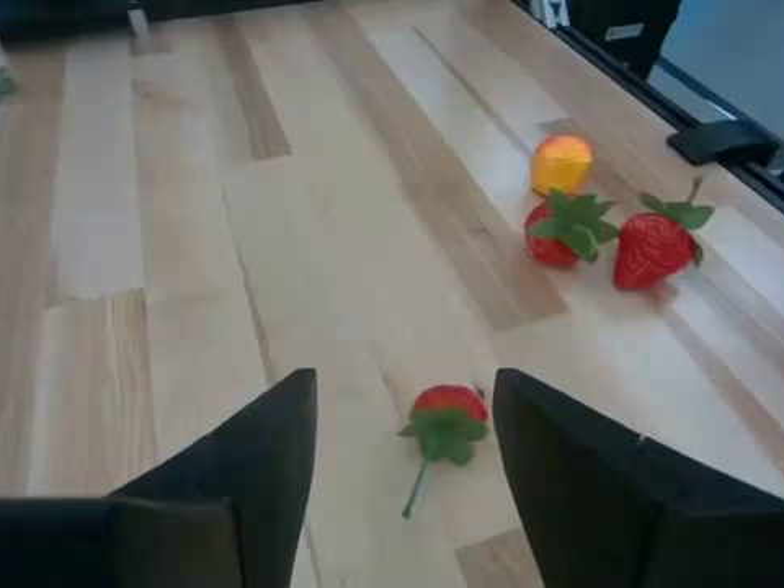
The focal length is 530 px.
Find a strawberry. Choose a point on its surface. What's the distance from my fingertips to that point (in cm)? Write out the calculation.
Where the fingertips would meet: pixel (414, 391), depth ≈ 11.0 cm
Strawberry: pixel (659, 247), depth ≈ 22.4 cm
Forward = object depth - fingertip depth = 22.4 - 11.0 = 11.4 cm
Right of the fingertips ≈ 11.5 cm
Down from the fingertips ≈ -4.1 cm
Straight-line distance = sqrt(forward^2 + right^2 + down^2) = sqrt(11.4^2 + 11.5^2 + (-4.1)^2) = 16.7 cm
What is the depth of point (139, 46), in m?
0.398
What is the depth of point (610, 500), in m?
0.065
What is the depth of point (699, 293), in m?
0.237
